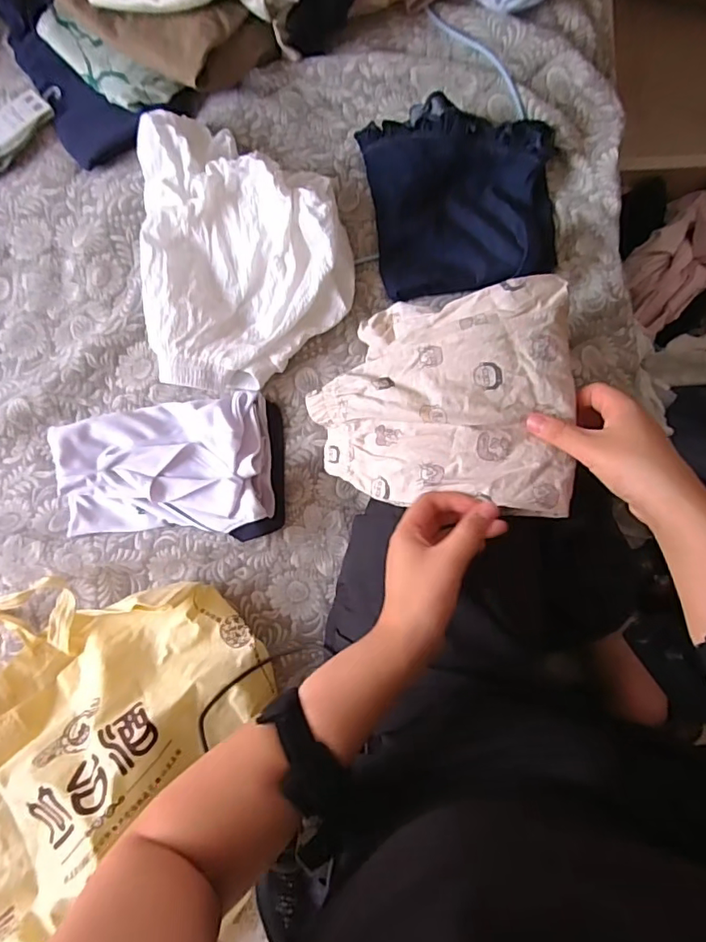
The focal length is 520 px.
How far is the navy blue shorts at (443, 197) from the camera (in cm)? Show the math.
Endpoints: (437, 92), (437, 296)
True size ≈ 22.5 cm
Size in pixels = 296 − 92 = 204 px
Distance from the camera = focal length × true size ÷ size in pixels = 520 × 22.5 ÷ 204 = 57.4 cm
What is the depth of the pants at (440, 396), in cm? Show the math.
Endpoints: (306, 398), (575, 398)
True size ≈ 24.0 cm
Size in pixels = 575 − 306 = 269 px
Distance from the camera = focal length × true size ÷ size in pixels = 520 × 24.0 ÷ 269 = 46.4 cm
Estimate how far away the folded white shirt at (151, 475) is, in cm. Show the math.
Endpoints: (58, 492), (285, 455)
True size ≈ 24.9 cm
Size in pixels = √((285 − 58)² + (492 − 455)²) = 230 px
Distance from the camera = focal length × true size ÷ size in pixels = 520 × 24.9 ÷ 230 = 56.3 cm
